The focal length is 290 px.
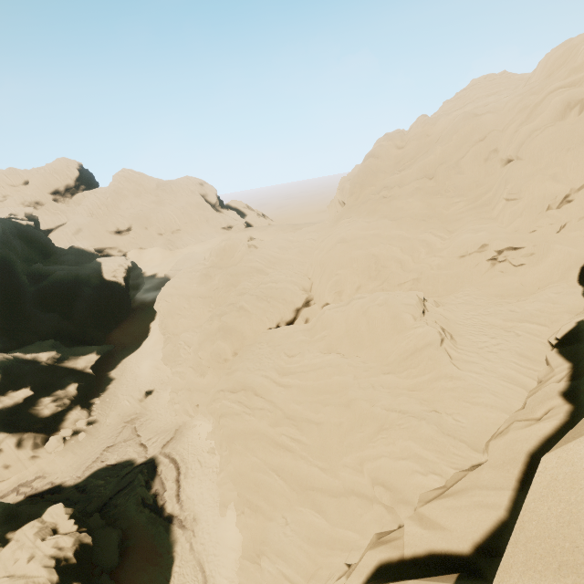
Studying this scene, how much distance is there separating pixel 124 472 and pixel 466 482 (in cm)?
3169

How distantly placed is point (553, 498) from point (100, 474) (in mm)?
36711

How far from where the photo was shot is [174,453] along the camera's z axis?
94.4 ft

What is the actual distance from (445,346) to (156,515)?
26.1 metres

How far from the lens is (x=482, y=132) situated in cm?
2275

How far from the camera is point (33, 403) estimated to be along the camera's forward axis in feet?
108

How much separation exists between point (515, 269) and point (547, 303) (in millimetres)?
4052

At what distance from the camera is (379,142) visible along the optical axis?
29938 mm

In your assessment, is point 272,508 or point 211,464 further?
point 211,464

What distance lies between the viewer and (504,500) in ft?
19.6

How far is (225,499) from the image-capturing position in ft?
75.8

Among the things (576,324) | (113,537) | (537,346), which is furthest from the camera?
(113,537)

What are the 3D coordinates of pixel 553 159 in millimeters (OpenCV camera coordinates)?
(16270, -8263, 18172)

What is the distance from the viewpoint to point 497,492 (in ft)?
20.3

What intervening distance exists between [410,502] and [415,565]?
6.79m

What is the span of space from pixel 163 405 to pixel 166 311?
1259cm

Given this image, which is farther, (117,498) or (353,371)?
(117,498)

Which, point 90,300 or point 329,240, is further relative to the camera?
point 90,300

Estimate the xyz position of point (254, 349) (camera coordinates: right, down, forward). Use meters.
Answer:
(-3.16, 4.76, 24.39)

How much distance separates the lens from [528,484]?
19.6 ft

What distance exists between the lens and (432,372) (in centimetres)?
1466

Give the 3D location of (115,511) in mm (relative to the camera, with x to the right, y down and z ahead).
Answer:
(-14786, 18378, 24453)

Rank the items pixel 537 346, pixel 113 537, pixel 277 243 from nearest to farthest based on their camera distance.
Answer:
pixel 537 346 → pixel 113 537 → pixel 277 243
